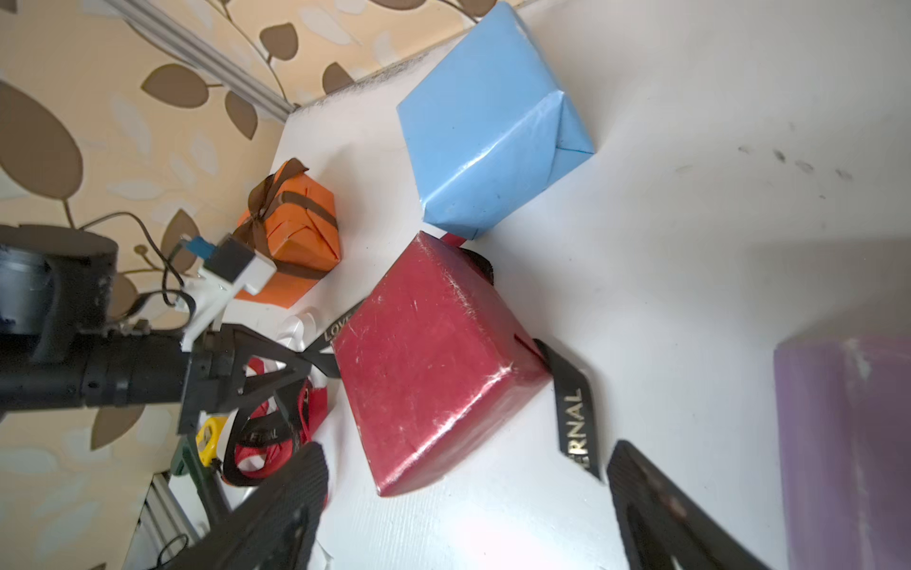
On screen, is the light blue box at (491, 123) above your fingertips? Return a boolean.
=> True.
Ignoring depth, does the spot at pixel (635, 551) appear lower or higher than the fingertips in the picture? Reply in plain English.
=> In the picture, the spot at pixel (635, 551) appears lower than the fingertips.
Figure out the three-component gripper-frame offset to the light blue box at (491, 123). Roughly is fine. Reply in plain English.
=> Should be 2 cm to the right, 8 cm up and 20 cm forward.
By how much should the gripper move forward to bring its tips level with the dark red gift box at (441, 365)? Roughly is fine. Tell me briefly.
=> Still 10 cm.
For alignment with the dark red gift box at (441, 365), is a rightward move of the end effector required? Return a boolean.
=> False
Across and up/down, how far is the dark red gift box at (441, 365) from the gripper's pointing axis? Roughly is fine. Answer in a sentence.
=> The sideways and vertical offset from the gripper's axis to the dark red gift box at (441, 365) is 2 cm to the left and 6 cm down.
